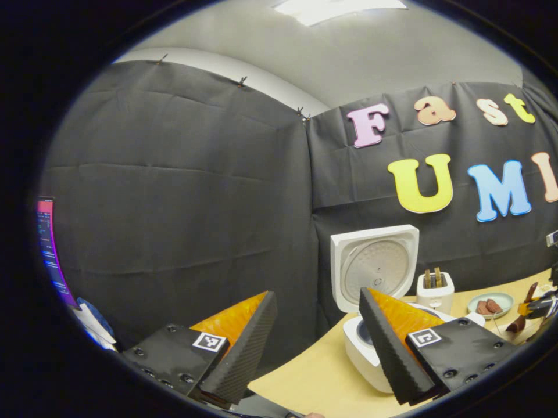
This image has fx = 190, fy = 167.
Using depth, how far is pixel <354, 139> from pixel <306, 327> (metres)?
1.39 metres
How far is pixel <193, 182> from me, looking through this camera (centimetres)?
67 centimetres
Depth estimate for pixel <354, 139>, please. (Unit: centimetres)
102 centimetres
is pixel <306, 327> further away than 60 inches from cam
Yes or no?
No
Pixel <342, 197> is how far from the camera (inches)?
41 inches
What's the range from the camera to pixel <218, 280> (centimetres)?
67 centimetres
